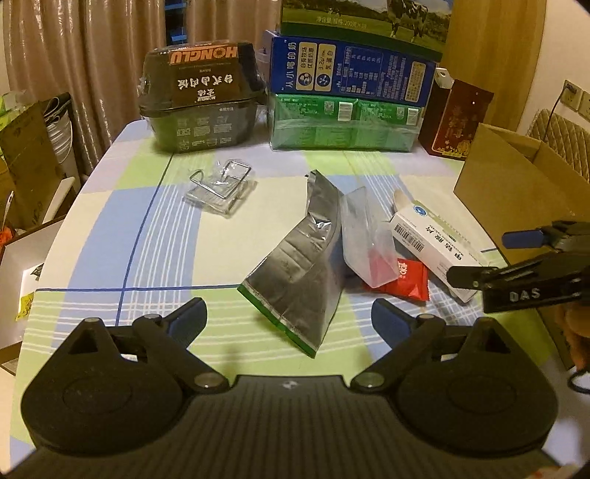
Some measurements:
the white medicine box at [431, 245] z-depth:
9.6 in
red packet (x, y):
[408, 280]
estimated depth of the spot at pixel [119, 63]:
37.4 in
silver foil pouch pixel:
[299, 272]
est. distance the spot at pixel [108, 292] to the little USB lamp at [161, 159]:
no little USB lamp in this image
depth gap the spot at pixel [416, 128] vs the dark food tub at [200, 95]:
3.5 in
